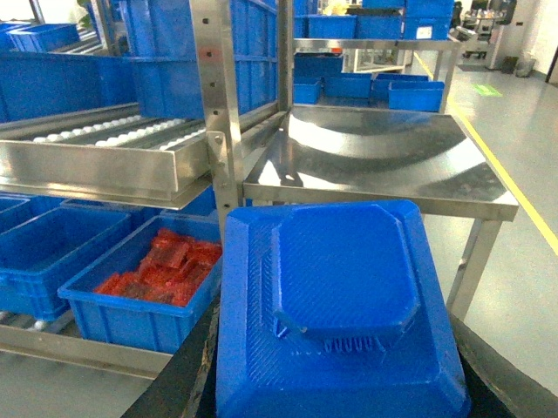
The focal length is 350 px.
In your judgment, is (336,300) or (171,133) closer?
(336,300)

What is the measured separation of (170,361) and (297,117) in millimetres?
1185

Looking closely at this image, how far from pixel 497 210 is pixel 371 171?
0.880 feet

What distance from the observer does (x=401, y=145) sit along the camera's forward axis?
3.130 ft

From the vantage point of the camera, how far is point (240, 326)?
2.61 inches

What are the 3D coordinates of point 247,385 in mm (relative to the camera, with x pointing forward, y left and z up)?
(60, 7, -29)

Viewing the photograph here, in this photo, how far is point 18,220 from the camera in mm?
1386

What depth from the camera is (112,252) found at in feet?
3.444

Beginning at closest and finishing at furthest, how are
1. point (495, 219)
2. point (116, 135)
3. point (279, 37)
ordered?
point (495, 219), point (116, 135), point (279, 37)

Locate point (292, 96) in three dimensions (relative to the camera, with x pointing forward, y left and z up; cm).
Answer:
(127.8, -1.9, 44.6)

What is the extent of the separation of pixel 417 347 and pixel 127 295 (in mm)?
1036

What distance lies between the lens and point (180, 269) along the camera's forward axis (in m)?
1.122

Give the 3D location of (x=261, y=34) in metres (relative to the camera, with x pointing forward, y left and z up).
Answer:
(1.129, 0.084, 0.595)

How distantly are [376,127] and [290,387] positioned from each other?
1.110 metres

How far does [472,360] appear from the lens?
0.219ft

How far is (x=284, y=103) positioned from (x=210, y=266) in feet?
2.060

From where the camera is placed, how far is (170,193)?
1.997ft

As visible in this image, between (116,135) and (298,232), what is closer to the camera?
(298,232)

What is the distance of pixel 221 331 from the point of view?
0.068m

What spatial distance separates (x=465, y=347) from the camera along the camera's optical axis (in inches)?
2.74

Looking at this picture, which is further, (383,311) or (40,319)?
(40,319)

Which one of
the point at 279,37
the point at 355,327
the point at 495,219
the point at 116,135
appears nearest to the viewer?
the point at 355,327

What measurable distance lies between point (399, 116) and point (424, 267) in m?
1.241
